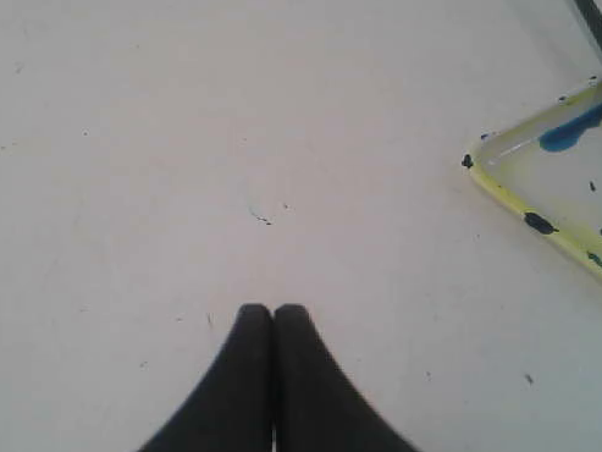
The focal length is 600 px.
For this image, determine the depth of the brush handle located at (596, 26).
About 420 mm
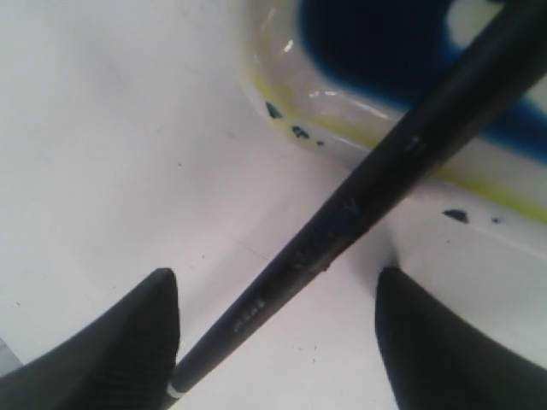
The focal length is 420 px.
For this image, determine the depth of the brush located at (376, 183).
About 89 mm
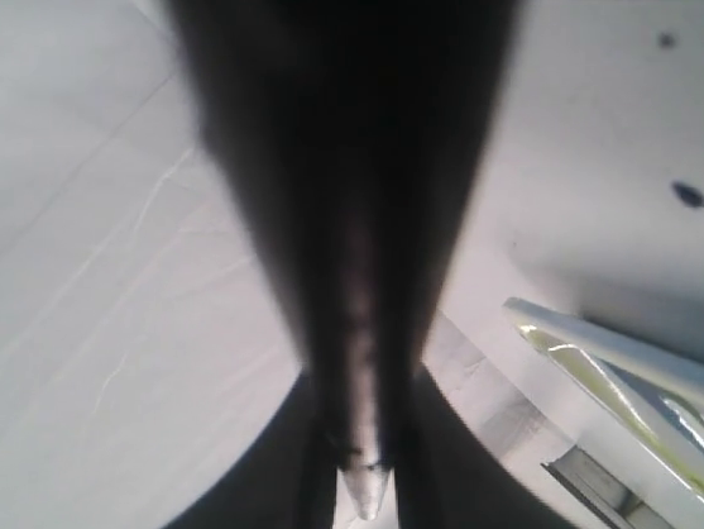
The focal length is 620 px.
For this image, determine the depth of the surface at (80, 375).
About 552 mm
